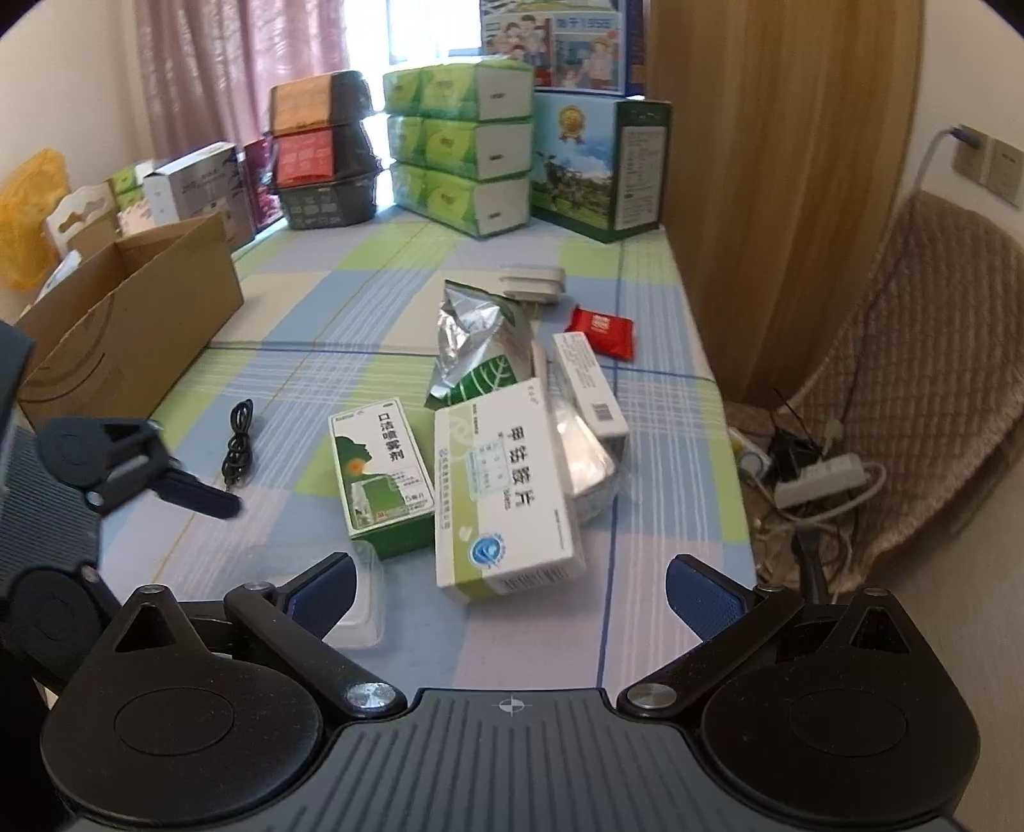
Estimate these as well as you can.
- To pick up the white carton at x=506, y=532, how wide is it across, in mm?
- 71 millimetres
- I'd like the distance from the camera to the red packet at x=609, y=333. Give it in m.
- 0.415 metres
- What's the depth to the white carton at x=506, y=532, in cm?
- 23.7 centimetres
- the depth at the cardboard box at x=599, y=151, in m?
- 0.521 metres
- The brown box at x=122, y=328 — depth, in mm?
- 324 millimetres
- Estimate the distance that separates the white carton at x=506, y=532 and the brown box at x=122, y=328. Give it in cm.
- 39.5 centimetres
